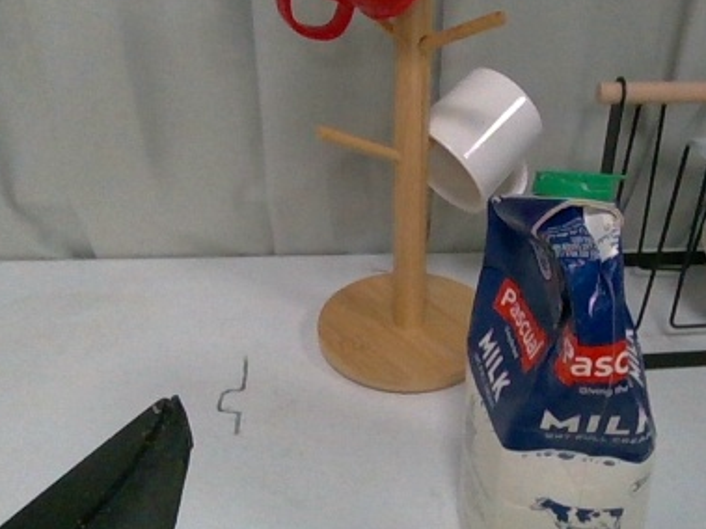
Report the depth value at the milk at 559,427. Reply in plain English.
Looking through the camera, the milk at 559,427 is about 0.284 meters away.
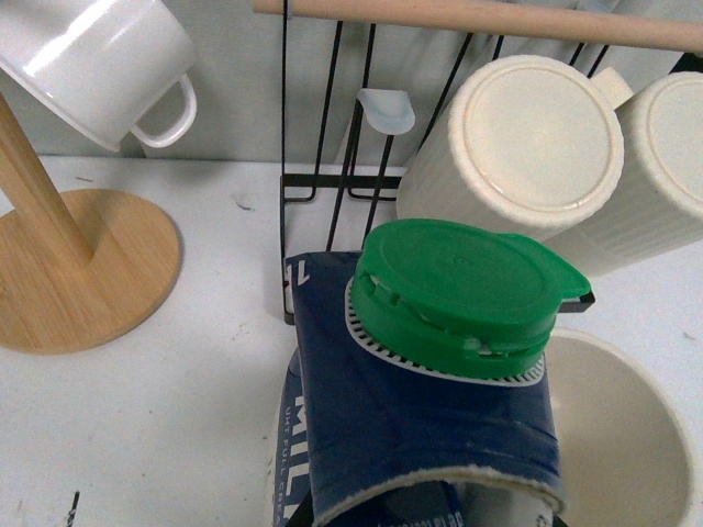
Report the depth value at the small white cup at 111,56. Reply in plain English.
Looking through the camera, the small white cup at 111,56 is about 0.186 meters away.
